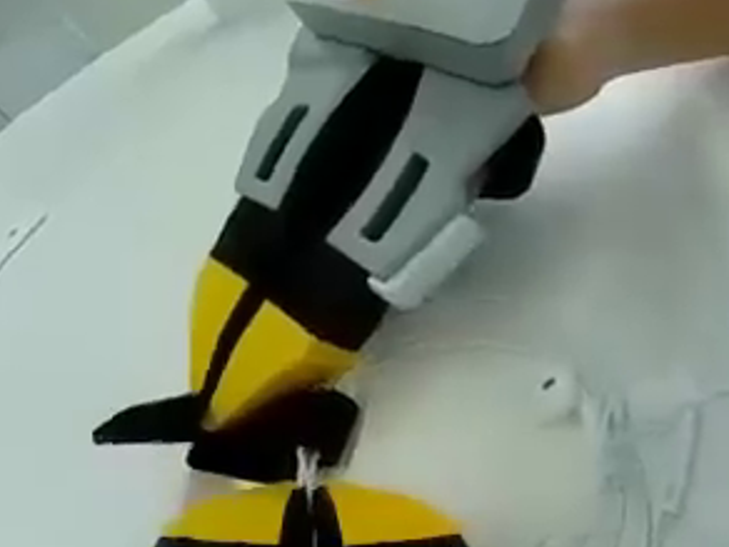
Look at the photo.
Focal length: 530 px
From the camera's viewpoint, the farther of the spot at [181, 168] and the wired earphones at [557, 398] is the spot at [181, 168].
From the camera's viewpoint, the farther of the spot at [577, 13] and the spot at [81, 308] is the spot at [81, 308].
From the camera's viewpoint, the farther of the spot at [11, 91] and the spot at [260, 338] is the spot at [11, 91].
From the camera's viewpoint, the farther of the spot at [53, 303] and the spot at [600, 216] is the spot at [53, 303].
The vector from the spot at [181, 168] to the wired earphones at [557, 398] has a length of 28 cm.
